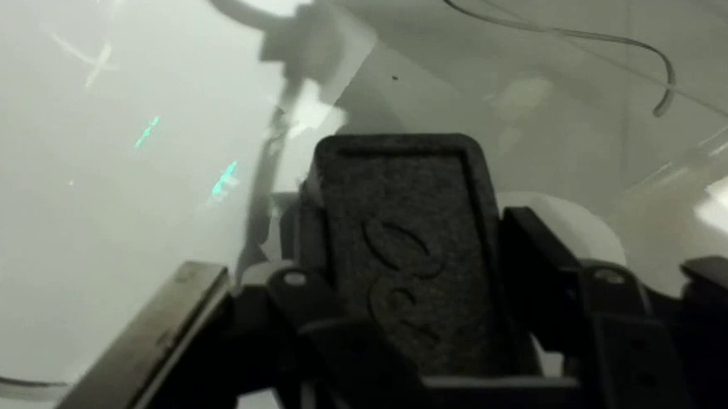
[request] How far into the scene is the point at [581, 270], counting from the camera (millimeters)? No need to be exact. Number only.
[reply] 134
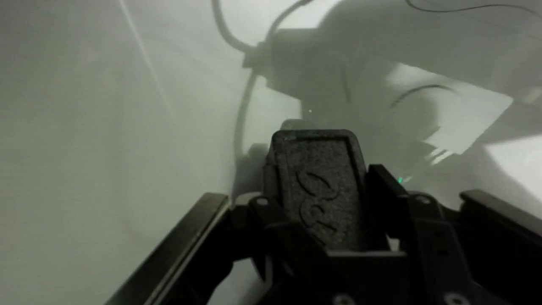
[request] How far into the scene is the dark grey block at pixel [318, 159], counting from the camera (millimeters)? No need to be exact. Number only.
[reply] 163
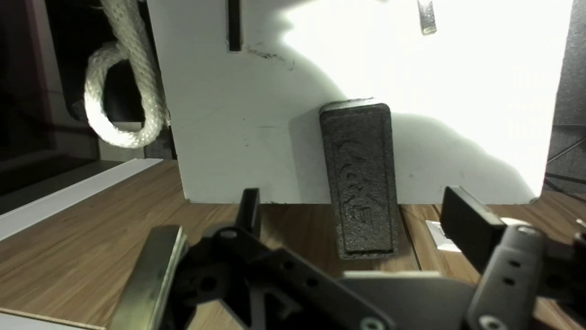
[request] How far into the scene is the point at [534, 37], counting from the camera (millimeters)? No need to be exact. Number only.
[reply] 228
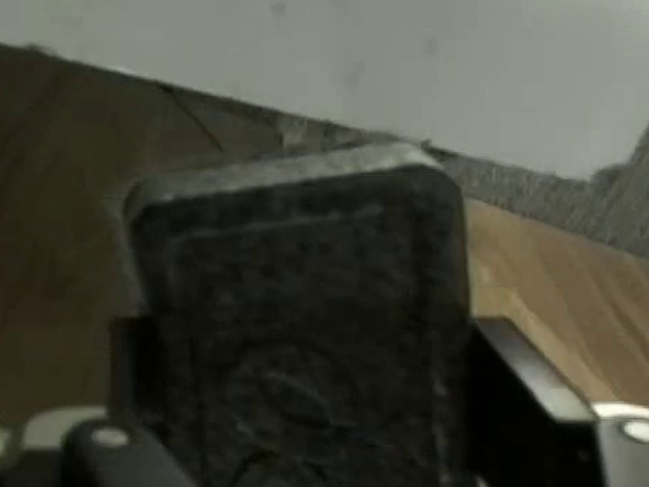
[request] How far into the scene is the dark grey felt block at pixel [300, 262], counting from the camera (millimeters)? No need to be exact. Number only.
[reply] 162
